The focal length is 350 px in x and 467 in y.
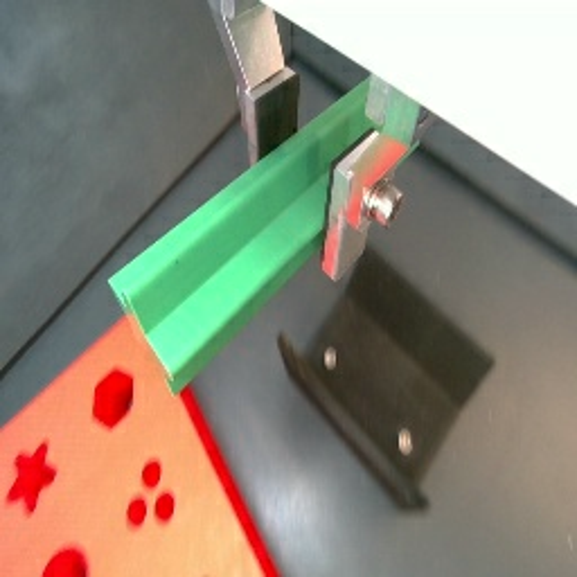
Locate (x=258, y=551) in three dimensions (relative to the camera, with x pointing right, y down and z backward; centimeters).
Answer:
(-1.6, 13.3, -23.9)

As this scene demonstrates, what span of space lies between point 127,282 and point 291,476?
0.221m

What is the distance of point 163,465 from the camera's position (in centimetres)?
25.0

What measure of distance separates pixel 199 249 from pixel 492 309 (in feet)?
0.942

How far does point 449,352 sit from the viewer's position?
0.896 ft

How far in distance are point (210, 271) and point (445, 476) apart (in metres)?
0.240

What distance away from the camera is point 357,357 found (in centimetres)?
30.1

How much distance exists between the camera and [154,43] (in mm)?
361

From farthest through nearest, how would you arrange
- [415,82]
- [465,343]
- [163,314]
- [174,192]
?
[174,192]
[465,343]
[163,314]
[415,82]

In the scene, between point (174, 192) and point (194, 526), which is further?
point (174, 192)

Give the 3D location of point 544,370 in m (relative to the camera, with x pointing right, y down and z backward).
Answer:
(0.214, 0.049, -0.284)

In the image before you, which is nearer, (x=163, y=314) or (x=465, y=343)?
(x=163, y=314)

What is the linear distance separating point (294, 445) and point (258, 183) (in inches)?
8.25

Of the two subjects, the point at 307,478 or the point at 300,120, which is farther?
the point at 300,120

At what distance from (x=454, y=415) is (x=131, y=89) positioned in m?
0.377

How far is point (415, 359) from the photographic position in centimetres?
29.2

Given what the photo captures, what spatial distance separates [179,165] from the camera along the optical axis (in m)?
0.389

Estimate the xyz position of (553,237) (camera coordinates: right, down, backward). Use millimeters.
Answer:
(242, -35, -311)

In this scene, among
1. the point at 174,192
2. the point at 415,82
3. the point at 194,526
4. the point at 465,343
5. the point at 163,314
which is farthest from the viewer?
the point at 174,192

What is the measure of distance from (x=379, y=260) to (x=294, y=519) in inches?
6.69

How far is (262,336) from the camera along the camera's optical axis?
0.325 m

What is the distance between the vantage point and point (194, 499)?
0.786 feet

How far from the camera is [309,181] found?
140 mm
